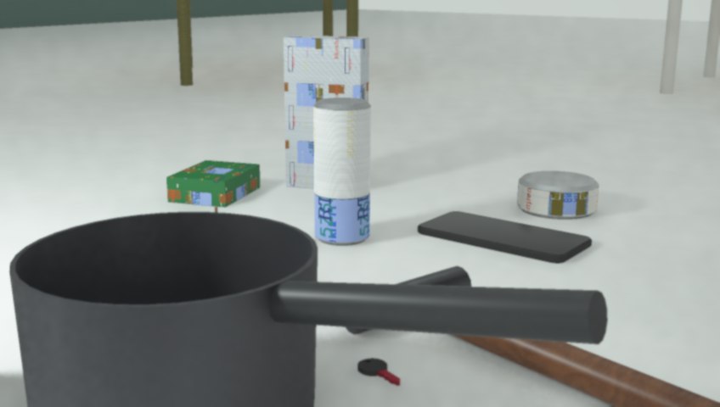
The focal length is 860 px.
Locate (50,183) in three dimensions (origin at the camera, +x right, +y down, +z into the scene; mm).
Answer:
(-374, -24, 1045)

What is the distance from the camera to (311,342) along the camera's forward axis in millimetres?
488

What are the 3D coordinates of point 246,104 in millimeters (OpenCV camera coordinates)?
(-219, -191, 1672)

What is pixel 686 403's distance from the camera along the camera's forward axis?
47.1cm

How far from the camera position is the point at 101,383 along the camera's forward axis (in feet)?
1.392

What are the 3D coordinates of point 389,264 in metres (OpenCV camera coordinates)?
(0.026, 0.054, 0.762)

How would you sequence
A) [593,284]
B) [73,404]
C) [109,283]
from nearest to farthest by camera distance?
1. [73,404]
2. [109,283]
3. [593,284]

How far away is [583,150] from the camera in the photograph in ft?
4.129

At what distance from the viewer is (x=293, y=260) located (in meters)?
0.542

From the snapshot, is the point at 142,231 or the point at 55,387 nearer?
the point at 55,387

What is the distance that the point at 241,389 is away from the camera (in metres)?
0.440

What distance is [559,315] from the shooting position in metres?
0.348

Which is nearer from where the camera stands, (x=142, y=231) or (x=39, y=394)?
(x=39, y=394)

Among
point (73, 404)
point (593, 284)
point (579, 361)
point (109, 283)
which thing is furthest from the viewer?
point (593, 284)

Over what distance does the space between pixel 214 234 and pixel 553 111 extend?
3.774 ft

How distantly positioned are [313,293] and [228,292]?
17.0cm

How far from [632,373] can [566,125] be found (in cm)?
101.4

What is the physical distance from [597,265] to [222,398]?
0.432 meters

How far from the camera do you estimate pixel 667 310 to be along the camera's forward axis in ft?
2.171

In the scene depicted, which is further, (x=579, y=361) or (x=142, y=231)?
(x=142, y=231)

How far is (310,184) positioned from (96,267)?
490mm

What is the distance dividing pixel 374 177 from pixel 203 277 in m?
0.524

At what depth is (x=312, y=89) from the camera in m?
0.996
